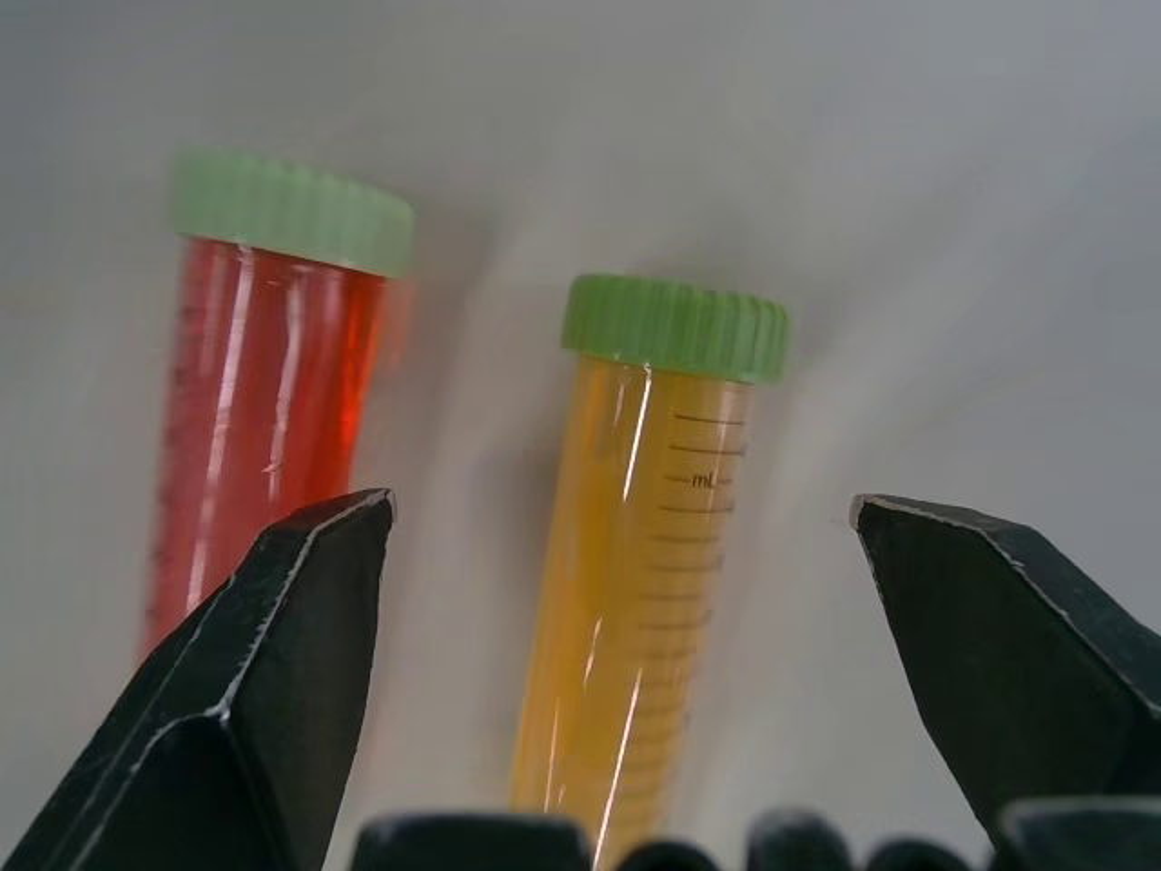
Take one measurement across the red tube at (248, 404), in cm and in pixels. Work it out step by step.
True size ≈ 3.0 cm
Endpoints: (167, 399), (361, 411)
Size in the image = √((361 − 167)² + (411 − 399)²) = 194 px
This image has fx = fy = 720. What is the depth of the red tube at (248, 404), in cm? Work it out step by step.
Depth = focal length × true size ÷ size in the image = 720 × 3.0 ÷ 194 = 11.1 cm
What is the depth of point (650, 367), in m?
0.111
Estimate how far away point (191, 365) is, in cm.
11.0
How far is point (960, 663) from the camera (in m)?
0.078
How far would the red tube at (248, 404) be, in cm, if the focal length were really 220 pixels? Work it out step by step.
Depth = focal length × true size ÷ size in the image = 220 × 3.0 ÷ 194 = 3.4 cm
